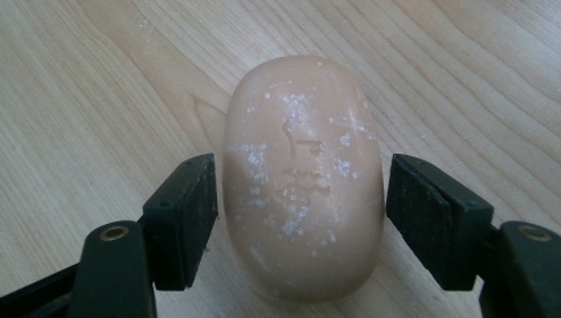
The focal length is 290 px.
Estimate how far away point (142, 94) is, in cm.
13.7
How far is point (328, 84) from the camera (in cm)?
8.7
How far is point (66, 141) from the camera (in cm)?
13.6
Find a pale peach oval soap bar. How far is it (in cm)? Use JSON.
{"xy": [302, 184], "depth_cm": 8.0}
